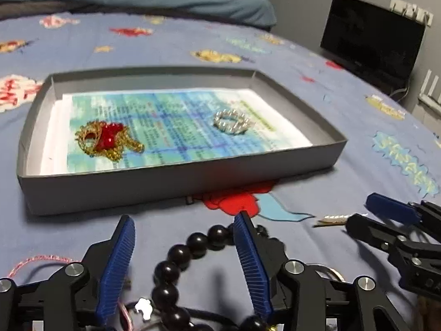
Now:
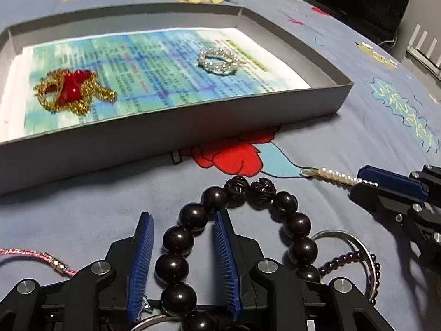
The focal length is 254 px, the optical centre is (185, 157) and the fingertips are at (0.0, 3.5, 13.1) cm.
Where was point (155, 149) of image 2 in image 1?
[173, 193]
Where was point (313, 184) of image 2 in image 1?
[302, 226]
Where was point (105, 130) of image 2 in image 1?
[134, 175]
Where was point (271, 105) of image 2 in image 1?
[272, 162]
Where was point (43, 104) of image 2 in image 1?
[82, 148]
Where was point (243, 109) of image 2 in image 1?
[247, 164]
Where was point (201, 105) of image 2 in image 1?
[213, 161]
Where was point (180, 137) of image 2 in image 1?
[194, 185]
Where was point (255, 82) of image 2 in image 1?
[261, 140]
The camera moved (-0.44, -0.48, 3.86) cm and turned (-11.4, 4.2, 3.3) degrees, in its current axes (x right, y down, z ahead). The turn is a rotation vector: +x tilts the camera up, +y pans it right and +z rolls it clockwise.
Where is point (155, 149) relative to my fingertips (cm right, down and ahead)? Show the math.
Same point in image 1: (173, 193)
Lens distortion: small
With the camera's turn undone = (173, 193) rotated by (11.4, -4.2, -3.3) degrees = (155, 143)
Shift in y = 143 − 149 = -6 px, too small to triangulate
Depth ≈ 13.9 cm
Right of the camera = (x − centre x) × depth / focal length = (155 − 185) × 13.9 / 254 = -1.6 cm
Down from the camera = (y − centre y) × depth / focal length = (149 − 157) × 13.9 / 254 = -0.4 cm
Offset = (right, down, depth) − fingertips = (-1.6, -0.4, 13.9) − (0.0, 3.5, 13.1) = (-1.6, -3.9, 0.8) cm
Is that point where the fingertips would close? no
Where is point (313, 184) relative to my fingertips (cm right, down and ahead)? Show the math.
Same point in image 1: (302, 226)
Lens distortion: noticeable, but triangulation still works here
With the camera's turn undone = (302, 226) rotated by (11.4, -4.2, -3.3) degrees = (279, 167)
Shift in x = 279 − 313 = -34 px
Pixels from centre = 279 − 185 = 94 px
Depth = (focal length × move right − pixels from centre × move ahead) / shift = (254 × (-0.44) − 94 × 3.86) / (-34) = (-111.76 − 362.84) / (-34) = -474.6 / (-34) = 14.0 cm
Right of the camera ≈ 7.8 cm
Down from the camera ≈ 1.6 cm
Offset = (right, down, depth) − fingertips = (7.8, 1.6, 14.0) − (0.0, 3.5, 13.1) = (7.8, -1.9, 0.9) cm
Is that point where the fingertips would close? no
